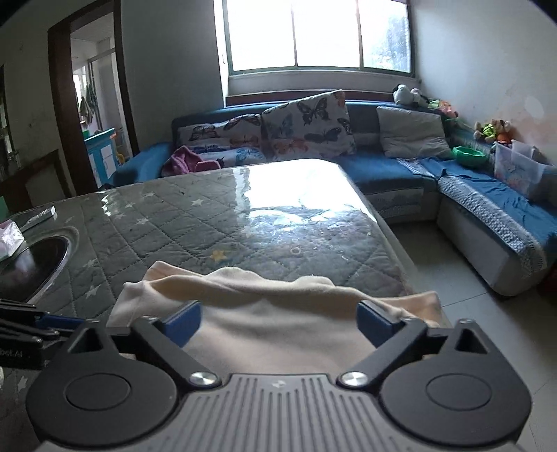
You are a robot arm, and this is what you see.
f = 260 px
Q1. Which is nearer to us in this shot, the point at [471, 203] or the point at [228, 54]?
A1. point at [471, 203]

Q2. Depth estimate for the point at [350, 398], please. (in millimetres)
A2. 49

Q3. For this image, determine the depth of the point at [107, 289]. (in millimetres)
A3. 260

